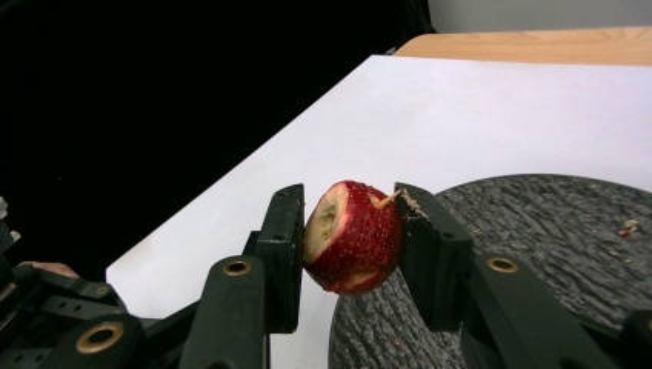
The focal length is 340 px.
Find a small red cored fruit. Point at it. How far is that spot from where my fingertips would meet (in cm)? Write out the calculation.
Where the fingertips would meet: pixel (351, 203), depth ≈ 11.2 cm
Small red cored fruit: pixel (354, 226), depth ≈ 8.0 cm
Forward = object depth - fingertip depth = 8.0 - 11.2 = -3.2 cm
Right of the fingertips ≈ -0.2 cm
Down from the fingertips ≈ 0.4 cm
Straight-line distance = √(forward² + right² + down²) = √((-3.2)² + (-0.2)² + 0.4²) = 3.2 cm
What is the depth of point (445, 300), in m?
0.071
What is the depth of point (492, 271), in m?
0.062
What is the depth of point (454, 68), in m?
0.399
